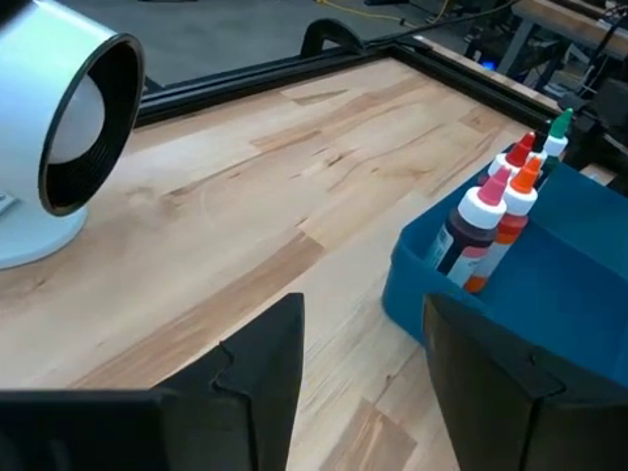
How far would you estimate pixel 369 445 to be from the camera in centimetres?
23.7

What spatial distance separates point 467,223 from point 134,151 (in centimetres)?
29.6

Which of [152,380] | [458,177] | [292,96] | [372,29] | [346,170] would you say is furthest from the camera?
[372,29]

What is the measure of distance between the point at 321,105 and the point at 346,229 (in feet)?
0.761

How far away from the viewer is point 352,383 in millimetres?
263

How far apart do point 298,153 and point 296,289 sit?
183 mm

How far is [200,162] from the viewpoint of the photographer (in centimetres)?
39.7

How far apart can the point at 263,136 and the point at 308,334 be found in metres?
0.246

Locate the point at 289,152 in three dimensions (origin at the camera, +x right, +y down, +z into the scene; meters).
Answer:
(-0.025, -0.086, 0.442)

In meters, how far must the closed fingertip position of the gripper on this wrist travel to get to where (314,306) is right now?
0.195

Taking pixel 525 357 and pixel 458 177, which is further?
pixel 458 177

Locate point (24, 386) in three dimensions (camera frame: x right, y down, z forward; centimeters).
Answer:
(-15.2, 7.9, 22.4)

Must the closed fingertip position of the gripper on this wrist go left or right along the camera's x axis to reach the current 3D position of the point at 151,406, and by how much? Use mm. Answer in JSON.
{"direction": "left", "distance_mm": 27}

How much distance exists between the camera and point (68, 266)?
11.22 inches

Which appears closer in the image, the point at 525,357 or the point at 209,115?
the point at 525,357

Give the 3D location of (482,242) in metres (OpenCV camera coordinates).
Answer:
(0.110, 0.005, 0.274)

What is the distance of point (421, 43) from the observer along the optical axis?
758 millimetres

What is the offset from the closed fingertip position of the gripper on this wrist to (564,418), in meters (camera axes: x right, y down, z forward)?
(0.017, 0.002, -0.059)

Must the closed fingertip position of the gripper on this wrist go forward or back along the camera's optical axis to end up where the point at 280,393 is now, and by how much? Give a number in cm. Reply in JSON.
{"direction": "back", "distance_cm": 3.1}

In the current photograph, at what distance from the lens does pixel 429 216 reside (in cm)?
30.3

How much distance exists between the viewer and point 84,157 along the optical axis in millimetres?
270

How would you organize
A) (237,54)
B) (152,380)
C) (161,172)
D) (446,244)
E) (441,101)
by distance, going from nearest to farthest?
1. (152,380)
2. (446,244)
3. (161,172)
4. (441,101)
5. (237,54)

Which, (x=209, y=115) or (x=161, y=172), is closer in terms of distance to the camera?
(x=161, y=172)

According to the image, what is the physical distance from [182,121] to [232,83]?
0.085 m

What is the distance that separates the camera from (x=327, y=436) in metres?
0.236

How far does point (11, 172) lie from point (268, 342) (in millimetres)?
193

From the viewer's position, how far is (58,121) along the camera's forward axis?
7.75 inches
